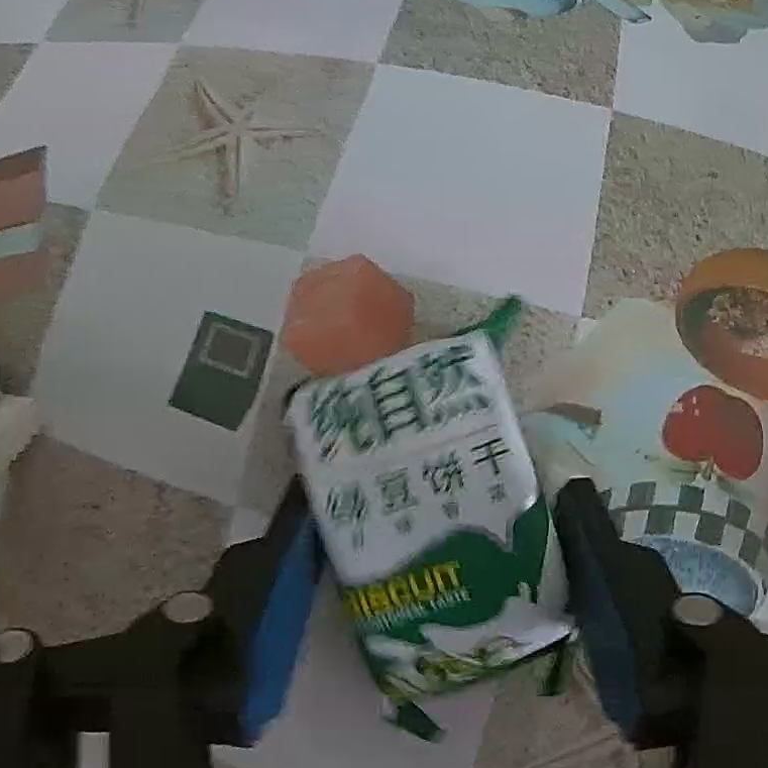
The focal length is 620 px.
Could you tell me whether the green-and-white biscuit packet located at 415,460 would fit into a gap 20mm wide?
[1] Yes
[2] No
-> [2] No
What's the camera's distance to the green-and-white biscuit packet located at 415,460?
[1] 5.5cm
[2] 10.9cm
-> [2] 10.9cm
